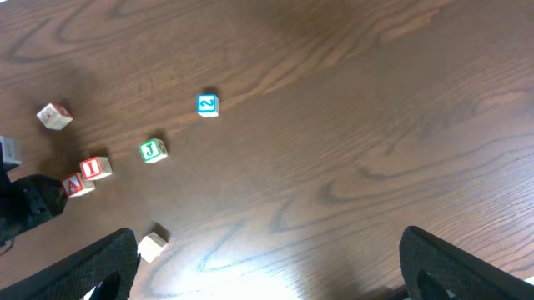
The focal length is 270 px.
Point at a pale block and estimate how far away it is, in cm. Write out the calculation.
Location: (78, 187)
Endpoints: (73, 174), (83, 194)
Apparent size = √((83 − 73)² + (194 − 174)²) = 22 px
Real size ≈ 3.5 cm
Depth = focal length × real size ÷ apparent size = 270 × 3.5 ÷ 22 = 43.0 cm
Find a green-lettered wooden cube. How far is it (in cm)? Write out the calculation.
Location: (153, 149)
Endpoints: (142, 156), (163, 145)
Apparent size = √((163 − 142)² + (156 − 145)²) = 24 px
Real size ≈ 3.7 cm
Depth = focal length × real size ÷ apparent size = 270 × 3.7 ÷ 24 = 41.6 cm
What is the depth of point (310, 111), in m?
0.460
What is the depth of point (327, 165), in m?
0.452
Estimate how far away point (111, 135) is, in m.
0.462
